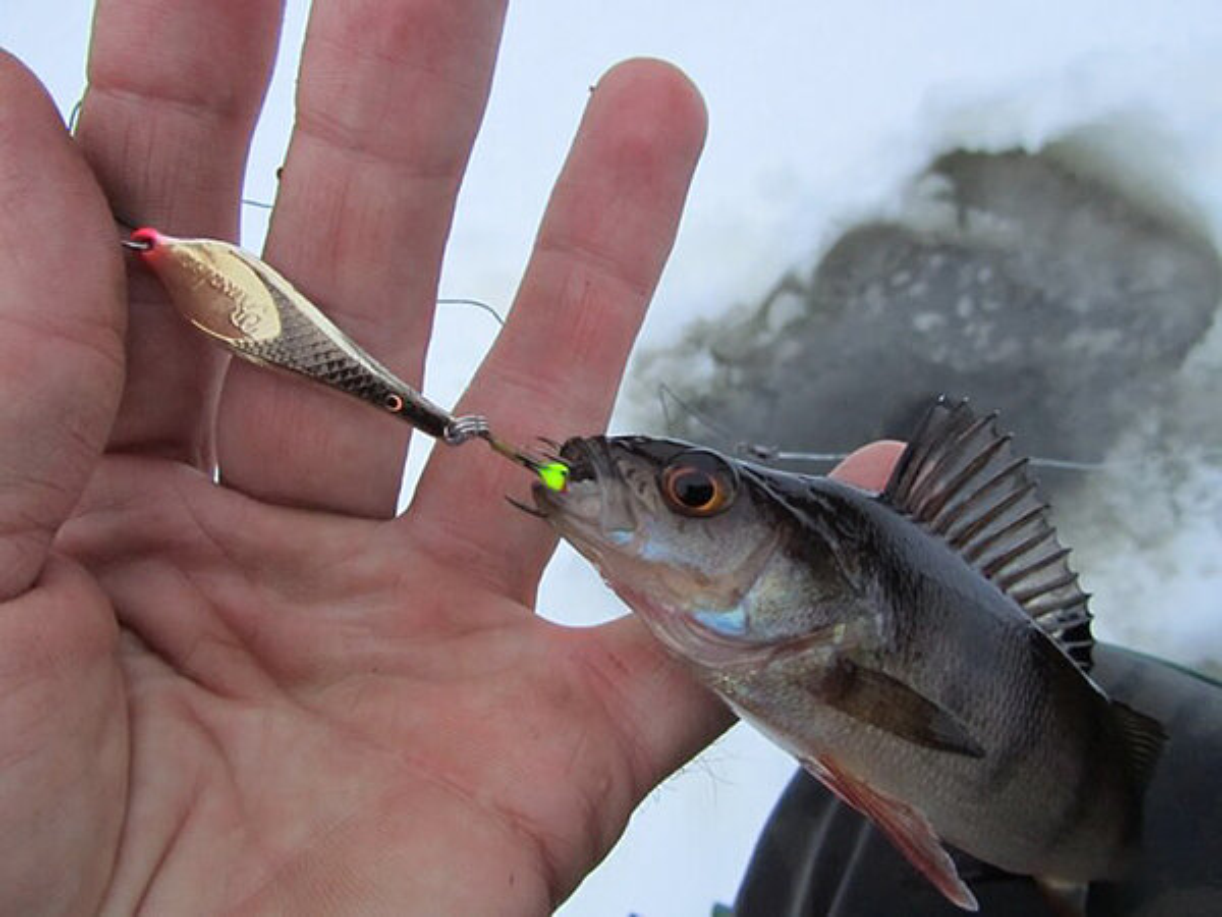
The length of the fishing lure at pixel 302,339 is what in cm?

6.2 centimetres

